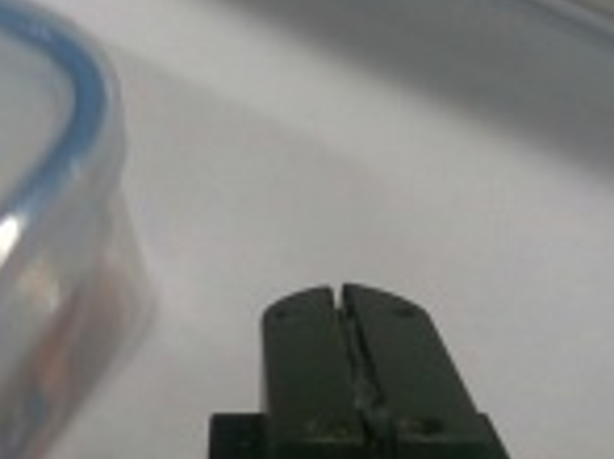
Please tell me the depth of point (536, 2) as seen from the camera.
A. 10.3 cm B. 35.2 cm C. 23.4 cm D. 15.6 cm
C.
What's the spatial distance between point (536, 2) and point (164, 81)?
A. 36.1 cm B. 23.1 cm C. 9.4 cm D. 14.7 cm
C.
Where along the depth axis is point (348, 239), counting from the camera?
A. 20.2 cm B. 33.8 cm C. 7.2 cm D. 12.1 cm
A.
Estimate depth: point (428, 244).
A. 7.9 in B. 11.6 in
A.
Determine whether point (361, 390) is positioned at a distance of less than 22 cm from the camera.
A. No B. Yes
B.
